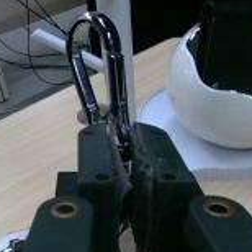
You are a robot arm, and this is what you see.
- Given pixel (x=152, y=229) and pixel (x=40, y=17), return the one farther from the camera.
= pixel (x=40, y=17)
- Give me the direct distance from pixel (x=12, y=102) to pixel (x=40, y=17). Report lengths in mm. Leave out the unit.
= 488
- Is it pixel (x=192, y=116) or pixel (x=226, y=247) that's farther from the camera?
= pixel (x=192, y=116)
- State how much farther from the camera pixel (x=12, y=102) is than pixel (x=197, y=43). Report lengths in mm. Leave out the unit.
= 1398
- What depth would a depth sensor at the camera report for pixel (x=33, y=125) (mm)? Leave out the unit.
= 430
- How far from pixel (x=192, y=116) is pixel (x=33, y=125) (mm)? Leave out the unit.
= 204
